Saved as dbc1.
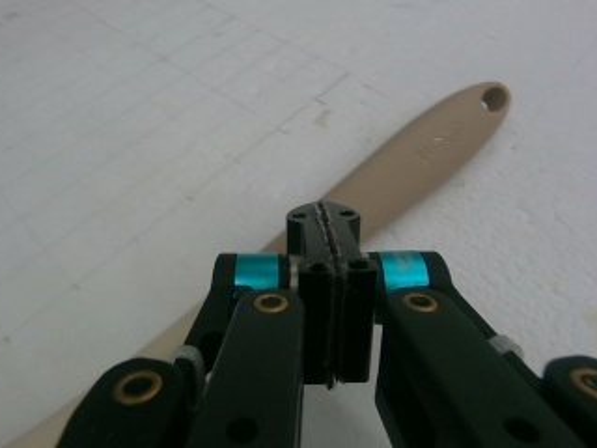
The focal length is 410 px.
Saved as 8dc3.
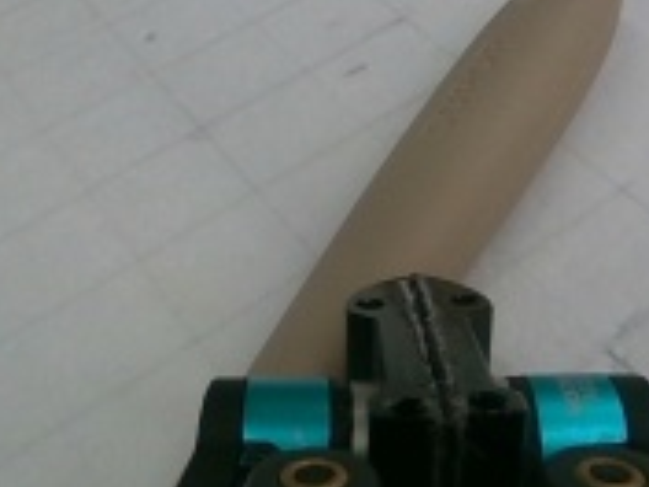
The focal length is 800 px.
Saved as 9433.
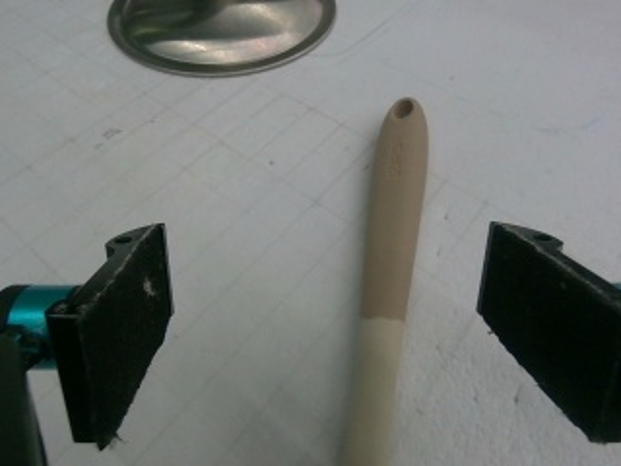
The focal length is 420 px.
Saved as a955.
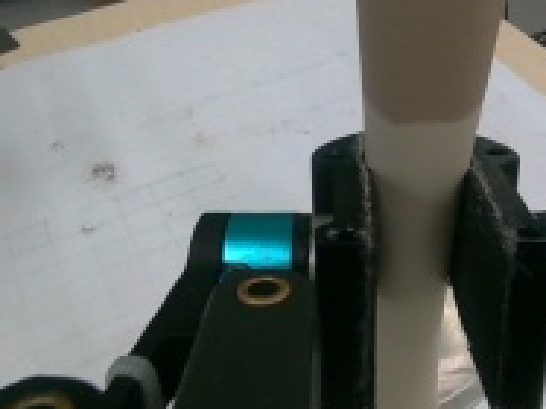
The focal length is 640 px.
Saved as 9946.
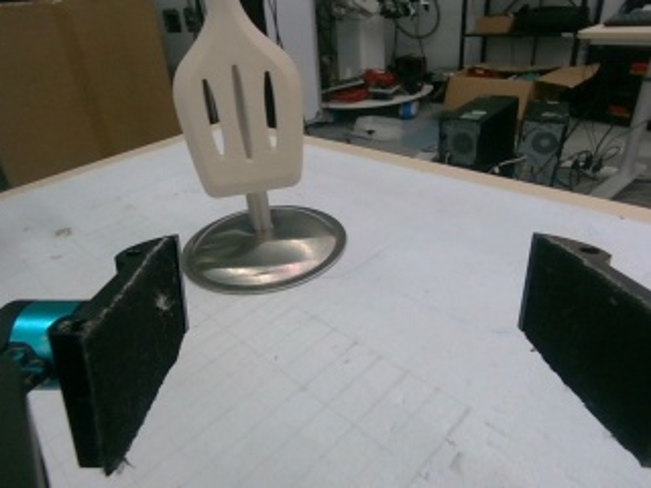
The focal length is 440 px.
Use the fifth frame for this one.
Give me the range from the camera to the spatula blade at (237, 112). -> The spatula blade at (237, 112) sits about 27.5 cm away.
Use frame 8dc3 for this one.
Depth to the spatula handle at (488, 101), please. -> Depth: 11.1 cm.
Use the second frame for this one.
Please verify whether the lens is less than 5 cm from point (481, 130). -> no
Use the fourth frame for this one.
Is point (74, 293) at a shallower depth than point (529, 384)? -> no
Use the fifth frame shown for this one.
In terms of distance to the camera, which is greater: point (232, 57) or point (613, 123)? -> The more distant is point (613, 123).
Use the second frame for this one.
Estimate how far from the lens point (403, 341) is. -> Point (403, 341) sits about 8.1 cm away.
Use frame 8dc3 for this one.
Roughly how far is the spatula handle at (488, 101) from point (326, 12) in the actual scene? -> Best guess: 7.1 cm.
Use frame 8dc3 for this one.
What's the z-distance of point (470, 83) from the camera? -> About 11.9 cm.
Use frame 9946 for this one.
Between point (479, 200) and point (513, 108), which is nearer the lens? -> It's point (479, 200).
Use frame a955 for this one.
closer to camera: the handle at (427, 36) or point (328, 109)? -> The handle at (427, 36) is in front.
